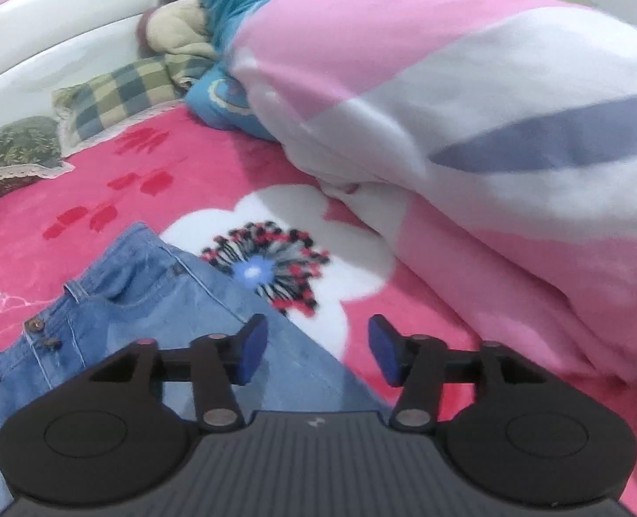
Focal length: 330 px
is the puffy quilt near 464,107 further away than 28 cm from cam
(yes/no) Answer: No
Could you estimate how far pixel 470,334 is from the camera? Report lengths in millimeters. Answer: Roughly 223 mm.
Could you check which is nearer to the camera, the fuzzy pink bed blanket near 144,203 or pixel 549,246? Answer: Pixel 549,246.
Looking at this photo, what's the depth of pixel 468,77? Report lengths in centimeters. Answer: 13.0 cm from the camera.
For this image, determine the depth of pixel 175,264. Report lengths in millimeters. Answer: It's about 258 mm away.
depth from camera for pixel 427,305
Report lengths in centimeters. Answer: Maybe 24.7 cm.
